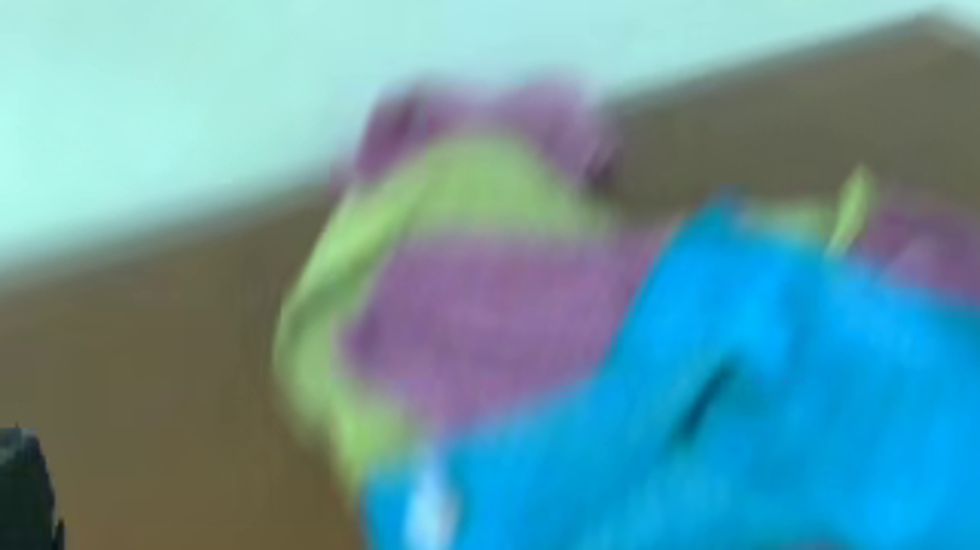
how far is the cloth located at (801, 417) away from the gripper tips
Something like 31.5 centimeters.
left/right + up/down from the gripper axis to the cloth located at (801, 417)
Shift 10.8 centimeters to the right and 18.3 centimeters down.
